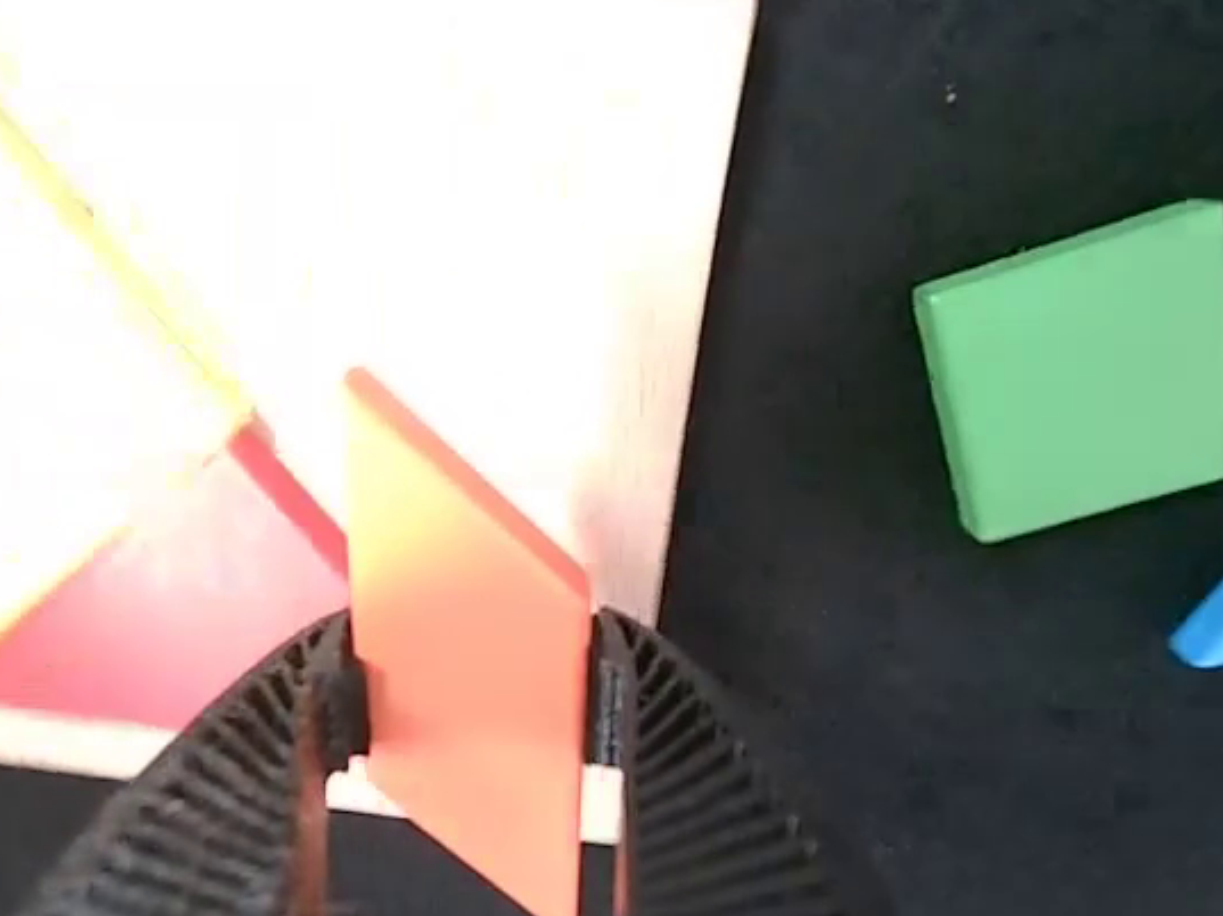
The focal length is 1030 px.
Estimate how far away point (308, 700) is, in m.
0.112
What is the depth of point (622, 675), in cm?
11.8
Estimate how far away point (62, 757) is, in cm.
17.6
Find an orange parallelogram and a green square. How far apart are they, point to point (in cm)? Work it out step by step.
Orange parallelogram: pixel (463, 563), depth ~ 12.1 cm
Green square: pixel (1087, 367), depth ~ 13.4 cm
Difference in the image plane ~ 8.3 cm
Depth difference = 13.4 - 12.1 = 1.3 cm
Total distance = sqrt(difference in the image plane**2 + depth difference**2) = sqrt(8.3**2 + 1.3**2) = 8.4 cm
